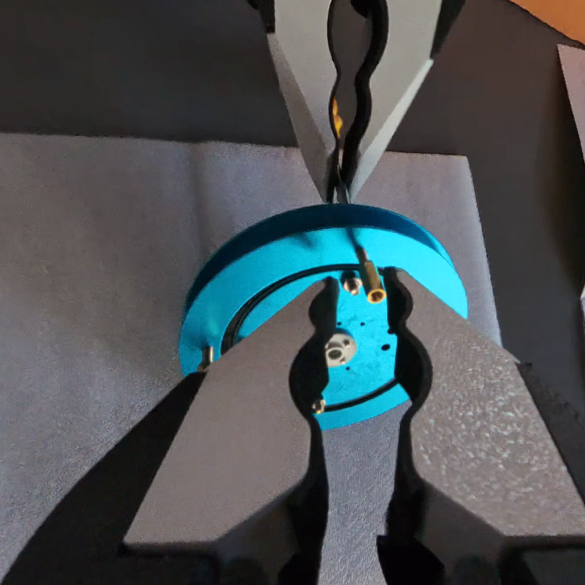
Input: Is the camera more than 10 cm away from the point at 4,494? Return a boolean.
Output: True
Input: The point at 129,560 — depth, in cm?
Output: About 6.4 cm.
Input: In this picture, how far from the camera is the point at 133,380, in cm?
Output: About 22.4 cm.
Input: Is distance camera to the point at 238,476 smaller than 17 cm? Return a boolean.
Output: True
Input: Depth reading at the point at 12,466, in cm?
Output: About 20.7 cm.
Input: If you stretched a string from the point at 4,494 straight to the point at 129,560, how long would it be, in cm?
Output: About 17.5 cm.
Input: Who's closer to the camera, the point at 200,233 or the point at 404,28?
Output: The point at 404,28.
